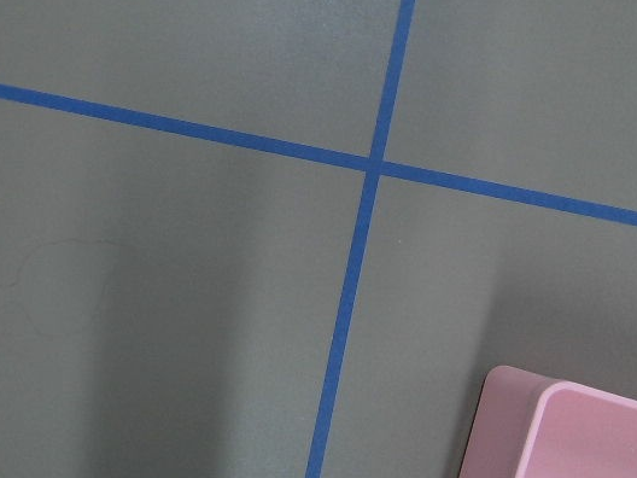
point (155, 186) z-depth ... 38.6 cm.
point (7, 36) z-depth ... 38.5 cm.
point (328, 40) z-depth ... 39.6 cm.
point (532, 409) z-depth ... 29.5 cm.
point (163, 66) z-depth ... 39.0 cm.
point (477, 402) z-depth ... 39.1 cm.
